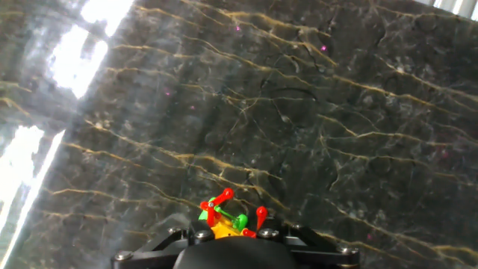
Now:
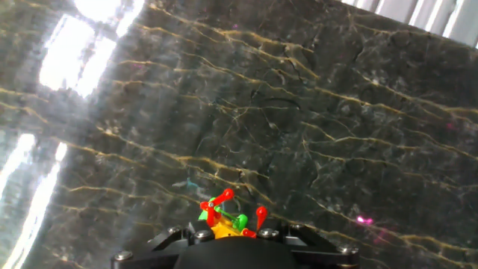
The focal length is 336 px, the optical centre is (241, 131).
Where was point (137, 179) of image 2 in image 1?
[130, 181]
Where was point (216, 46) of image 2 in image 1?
[222, 29]
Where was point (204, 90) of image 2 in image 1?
[207, 79]
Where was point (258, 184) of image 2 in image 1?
[269, 187]
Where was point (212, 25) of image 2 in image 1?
[217, 5]
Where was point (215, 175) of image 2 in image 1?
[220, 176]
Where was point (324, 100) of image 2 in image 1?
[343, 90]
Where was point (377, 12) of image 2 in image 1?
out of view
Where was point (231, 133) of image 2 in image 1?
[239, 127]
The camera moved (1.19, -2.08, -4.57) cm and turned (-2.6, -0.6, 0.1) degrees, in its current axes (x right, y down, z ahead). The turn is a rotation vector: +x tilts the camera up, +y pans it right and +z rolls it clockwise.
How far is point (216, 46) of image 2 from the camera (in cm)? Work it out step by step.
In image 1: (222, 29)
Lens distortion: small
Corrected for the turn = (222, 29) rotated by (2.6, 0.6, -0.1) degrees = (225, 12)
Disparity in y = 12 - 46 = -34 px
Pixels from centre = 12 - 131 = -119 px
Depth = (focal length * move down - pixels from centre * move ahead) / disparity = (336 * (-2.08) - (-119) * (-4.57)) / (-34) = (-698.88 - 543.83) / (-34) = -1242.71 / (-34) = 36.6 cm
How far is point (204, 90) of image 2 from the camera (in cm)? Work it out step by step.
In image 1: (207, 79)
Lens distortion: small
Corrected for the turn = (207, 79) rotated by (2.6, 0.6, -0.1) degrees = (210, 63)
Disparity in y = 63 - 90 = -27 px
Pixels from centre = 63 - 131 = -68 px
Depth = (focal length * move down - pixels from centre * move ahead) / disparity = (336 * (-2.08) - (-68) * (-4.57)) / (-27) = (-698.88 - 310.76) / (-27) = -1009.64 / (-27) = 37.4 cm
